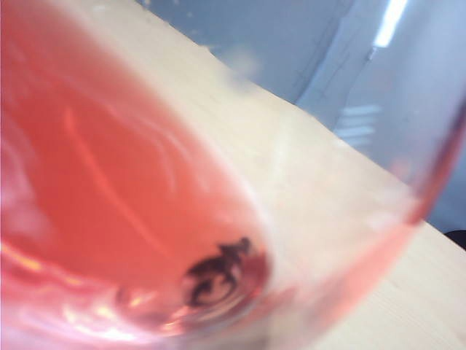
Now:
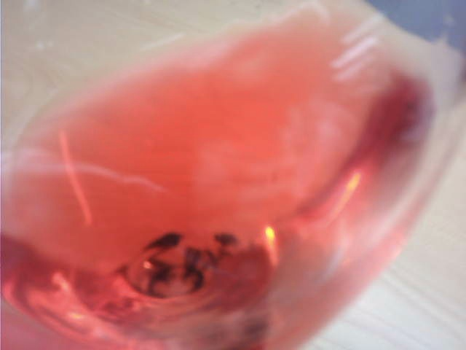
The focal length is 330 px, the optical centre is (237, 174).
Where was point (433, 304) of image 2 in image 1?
out of view
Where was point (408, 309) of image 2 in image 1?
out of view
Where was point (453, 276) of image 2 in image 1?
out of view
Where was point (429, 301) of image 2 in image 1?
out of view
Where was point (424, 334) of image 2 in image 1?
out of view
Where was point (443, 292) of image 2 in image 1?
out of view
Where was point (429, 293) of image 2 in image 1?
out of view
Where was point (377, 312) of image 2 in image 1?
out of view
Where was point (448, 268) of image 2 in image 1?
out of view
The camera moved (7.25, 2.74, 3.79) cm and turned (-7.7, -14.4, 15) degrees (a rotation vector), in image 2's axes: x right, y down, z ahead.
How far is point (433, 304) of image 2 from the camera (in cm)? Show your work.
In image 1: out of view, so can't triangulate
Depth ≈ 23.3 cm
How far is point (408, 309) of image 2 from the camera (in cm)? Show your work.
In image 1: out of view, so can't triangulate
Depth ≈ 22.9 cm
